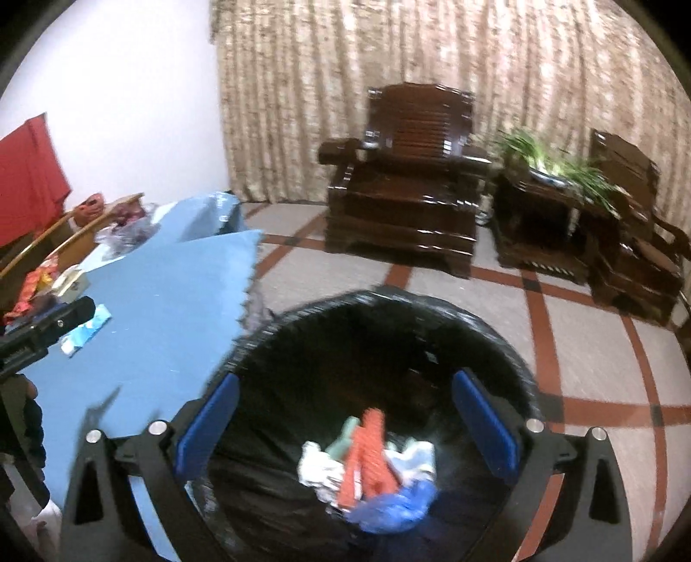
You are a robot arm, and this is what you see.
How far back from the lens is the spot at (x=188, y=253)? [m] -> about 0.518 m
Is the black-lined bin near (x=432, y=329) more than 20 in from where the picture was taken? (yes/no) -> no
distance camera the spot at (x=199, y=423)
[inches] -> about 2.8 in
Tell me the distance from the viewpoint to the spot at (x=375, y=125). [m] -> about 1.482 m
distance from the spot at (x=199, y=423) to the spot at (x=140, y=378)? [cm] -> about 31.8 cm
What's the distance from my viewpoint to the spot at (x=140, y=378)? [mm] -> about 273 mm
